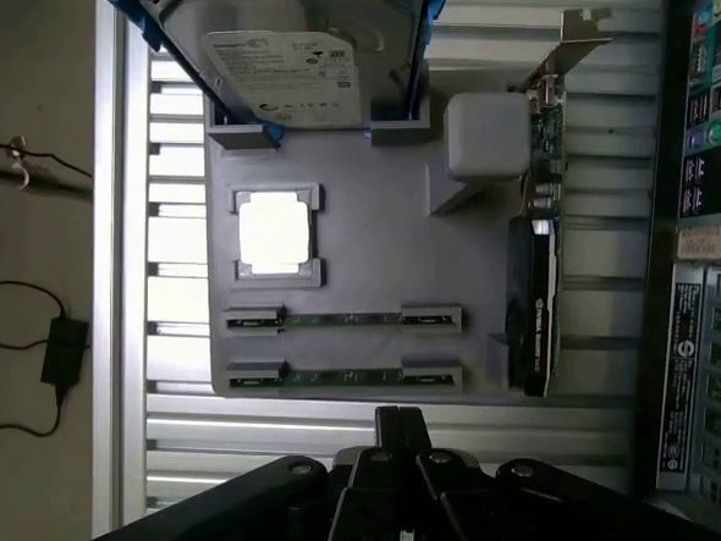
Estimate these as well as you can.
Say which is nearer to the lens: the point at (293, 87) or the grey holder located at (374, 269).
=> The point at (293, 87)
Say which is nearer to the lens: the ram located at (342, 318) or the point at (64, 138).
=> The ram located at (342, 318)
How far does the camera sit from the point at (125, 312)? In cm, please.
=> Roughly 32.5 cm
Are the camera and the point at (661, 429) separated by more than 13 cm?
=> Yes
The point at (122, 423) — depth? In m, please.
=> Roughly 0.328 m
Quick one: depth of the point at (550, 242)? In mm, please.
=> Roughly 230 mm
